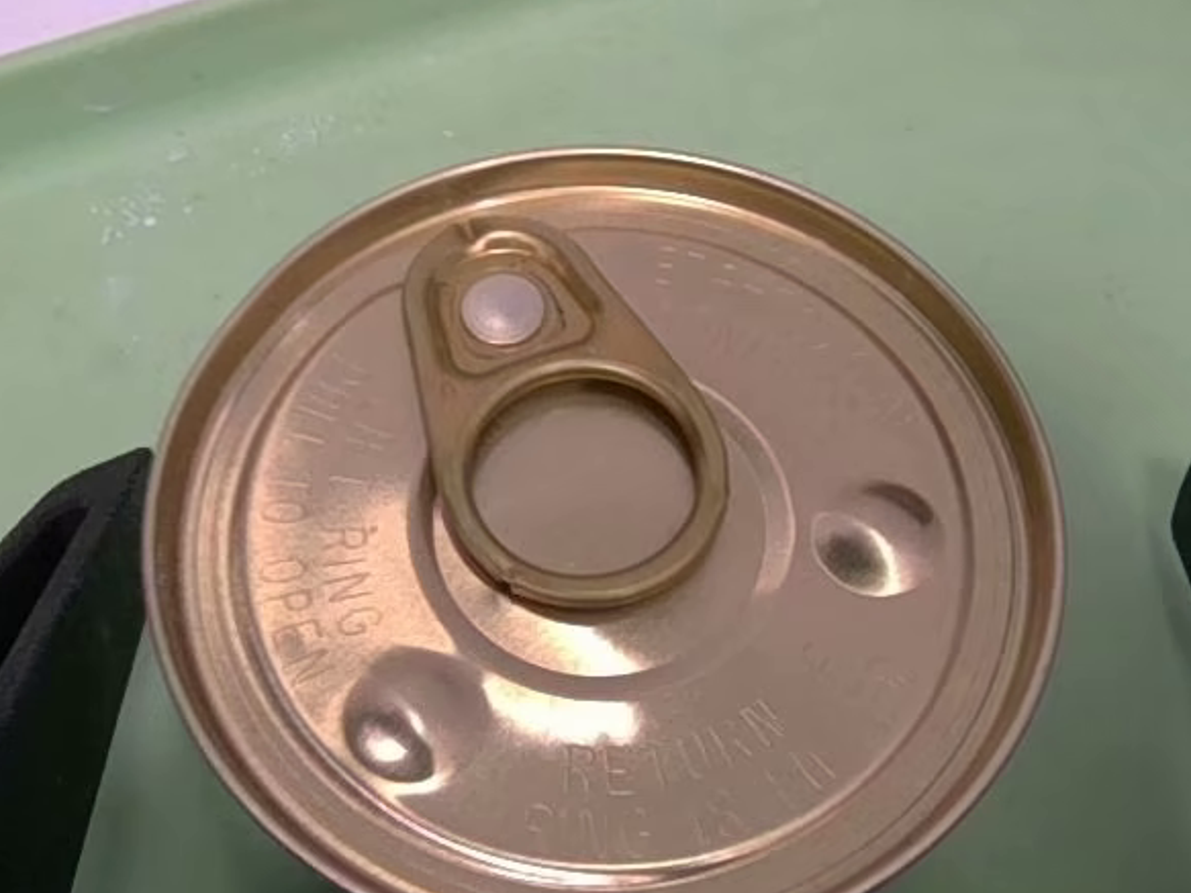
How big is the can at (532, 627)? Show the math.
Real size ≈ 6.6 cm
Endpoints: (302, 858), (907, 253)
Size in pixels = √((907 − 302)² + (858 − 253)²) = 856 px
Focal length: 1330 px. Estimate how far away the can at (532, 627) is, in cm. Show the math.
Depth = focal length × real size / size in pixels = 1330 × 6.6 / 856 = 10.3 cm
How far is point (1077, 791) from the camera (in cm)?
12.2
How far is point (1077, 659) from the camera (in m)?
0.128
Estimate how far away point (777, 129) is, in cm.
16.0
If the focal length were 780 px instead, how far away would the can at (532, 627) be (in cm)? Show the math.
Depth = focal length × real size / size in pixels = 780 × 6.6 / 856 = 6.0 cm
